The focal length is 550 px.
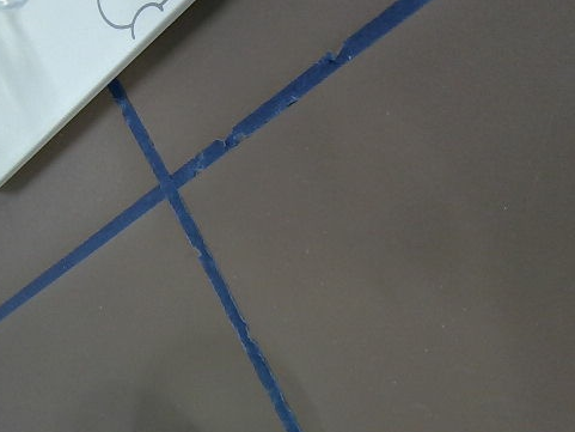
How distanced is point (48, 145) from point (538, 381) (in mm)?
335

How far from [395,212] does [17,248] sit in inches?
11.55

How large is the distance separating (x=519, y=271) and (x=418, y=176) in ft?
0.207

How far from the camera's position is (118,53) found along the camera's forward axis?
342mm

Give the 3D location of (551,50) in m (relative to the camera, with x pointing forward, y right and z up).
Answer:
(0.240, 0.114, 0.071)

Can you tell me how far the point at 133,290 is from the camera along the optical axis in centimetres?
36.7

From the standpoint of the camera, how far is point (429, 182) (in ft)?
0.889

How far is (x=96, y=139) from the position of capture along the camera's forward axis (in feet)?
1.194

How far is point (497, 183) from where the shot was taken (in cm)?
25.8

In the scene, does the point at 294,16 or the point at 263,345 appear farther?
the point at 263,345

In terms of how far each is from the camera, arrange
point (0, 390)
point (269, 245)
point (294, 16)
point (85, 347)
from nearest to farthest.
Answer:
point (294, 16) → point (269, 245) → point (85, 347) → point (0, 390)

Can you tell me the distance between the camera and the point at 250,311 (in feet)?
1.076

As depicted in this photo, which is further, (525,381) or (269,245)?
(269,245)

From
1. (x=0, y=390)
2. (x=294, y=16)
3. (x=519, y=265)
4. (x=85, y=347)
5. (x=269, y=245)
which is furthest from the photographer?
(x=0, y=390)

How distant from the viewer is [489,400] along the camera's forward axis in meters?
0.273

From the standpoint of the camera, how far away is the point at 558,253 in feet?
0.821

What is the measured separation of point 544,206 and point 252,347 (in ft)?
0.583

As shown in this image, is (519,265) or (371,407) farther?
(371,407)

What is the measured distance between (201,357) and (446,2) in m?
0.245

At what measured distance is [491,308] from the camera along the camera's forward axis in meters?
0.267

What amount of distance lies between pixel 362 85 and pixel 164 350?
0.692 ft

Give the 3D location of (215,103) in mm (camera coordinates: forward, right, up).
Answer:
(319, -42, 65)

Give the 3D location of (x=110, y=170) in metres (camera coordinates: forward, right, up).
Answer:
(0.362, -0.117, 0.030)
